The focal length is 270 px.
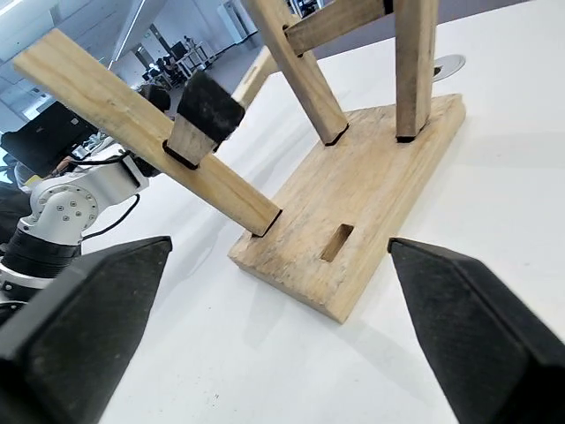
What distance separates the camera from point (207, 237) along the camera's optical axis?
36.7 cm

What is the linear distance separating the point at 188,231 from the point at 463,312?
390 millimetres

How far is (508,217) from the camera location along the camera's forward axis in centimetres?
17.5

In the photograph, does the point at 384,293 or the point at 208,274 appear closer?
the point at 384,293

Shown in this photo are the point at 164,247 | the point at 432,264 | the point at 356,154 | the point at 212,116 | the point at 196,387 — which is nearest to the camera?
the point at 432,264

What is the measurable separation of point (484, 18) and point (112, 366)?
552 mm

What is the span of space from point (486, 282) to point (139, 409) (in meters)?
0.276

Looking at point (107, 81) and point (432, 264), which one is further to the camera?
point (107, 81)

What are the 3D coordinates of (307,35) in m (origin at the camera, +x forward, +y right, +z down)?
(0.230, 0.022, -0.164)

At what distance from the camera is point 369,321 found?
0.588 ft

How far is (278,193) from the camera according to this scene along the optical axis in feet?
1.015

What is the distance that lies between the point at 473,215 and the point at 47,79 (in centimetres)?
29.7

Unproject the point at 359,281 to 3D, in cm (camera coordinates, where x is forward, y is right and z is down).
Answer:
(19.2, 5.6, 3.9)

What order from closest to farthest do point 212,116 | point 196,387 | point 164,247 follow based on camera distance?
point 164,247
point 212,116
point 196,387

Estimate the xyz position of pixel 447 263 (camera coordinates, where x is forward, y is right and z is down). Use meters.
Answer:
(0.069, 0.042, 0.009)

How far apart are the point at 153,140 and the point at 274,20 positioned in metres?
0.147

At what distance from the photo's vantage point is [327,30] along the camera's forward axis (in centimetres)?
21.7

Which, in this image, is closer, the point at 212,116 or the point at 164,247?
the point at 164,247

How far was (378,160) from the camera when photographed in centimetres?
25.1

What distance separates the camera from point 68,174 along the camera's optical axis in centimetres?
31.4

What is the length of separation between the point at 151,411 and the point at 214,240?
187 mm

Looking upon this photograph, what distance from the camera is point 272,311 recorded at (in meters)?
0.226

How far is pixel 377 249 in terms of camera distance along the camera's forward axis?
19.8 cm
